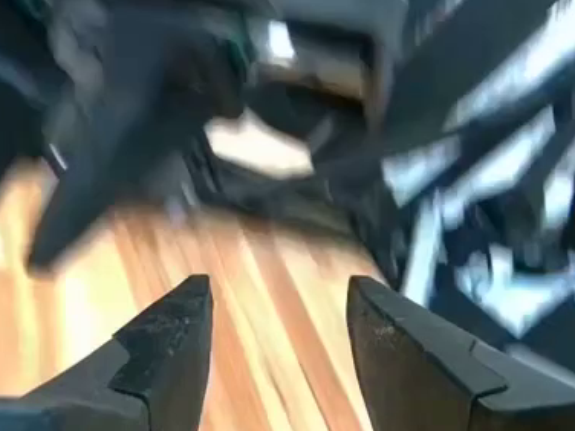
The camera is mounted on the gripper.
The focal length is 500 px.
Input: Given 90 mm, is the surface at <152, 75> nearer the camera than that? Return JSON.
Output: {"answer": false}
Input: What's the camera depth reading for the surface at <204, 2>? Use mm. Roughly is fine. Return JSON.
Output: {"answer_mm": 134}
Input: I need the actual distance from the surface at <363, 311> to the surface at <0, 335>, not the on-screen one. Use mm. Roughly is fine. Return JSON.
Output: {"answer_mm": 213}
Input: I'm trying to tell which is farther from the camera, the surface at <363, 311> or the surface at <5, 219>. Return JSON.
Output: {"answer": "surface at <5, 219>"}
